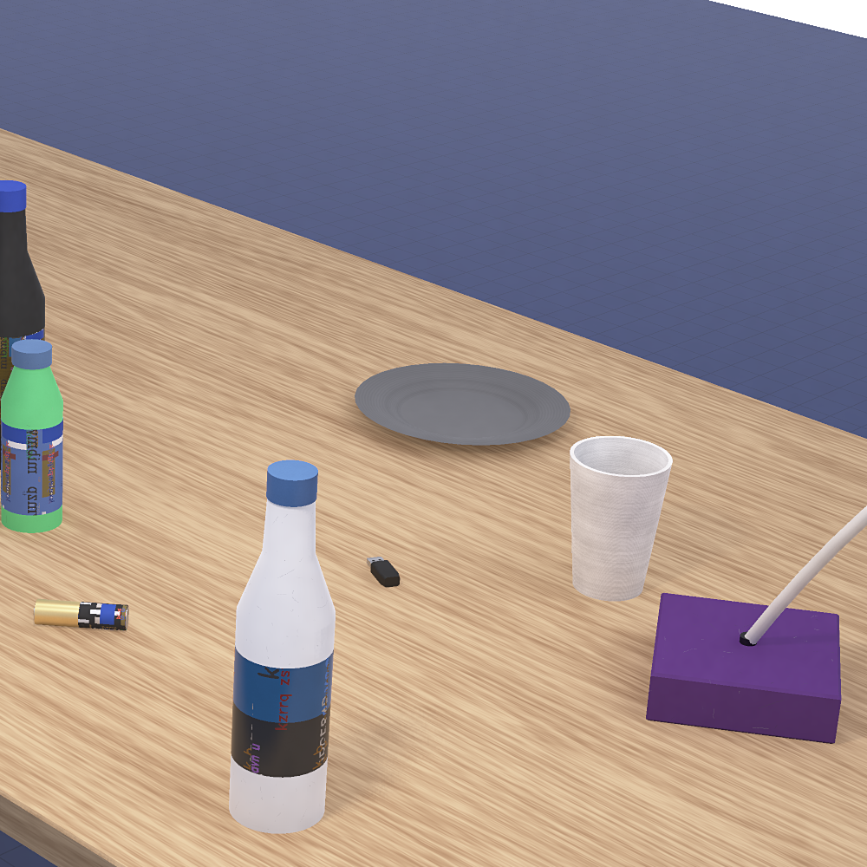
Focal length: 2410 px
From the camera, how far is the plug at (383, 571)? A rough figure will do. Depth: 180 centimeters.
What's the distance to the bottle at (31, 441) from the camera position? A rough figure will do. Roughly 182 centimeters.
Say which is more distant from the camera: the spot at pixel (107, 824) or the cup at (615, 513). The cup at (615, 513) sits farther back.
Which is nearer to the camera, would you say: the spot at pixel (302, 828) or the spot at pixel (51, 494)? The spot at pixel (302, 828), I think.
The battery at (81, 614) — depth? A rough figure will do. Maybe 170 centimeters.
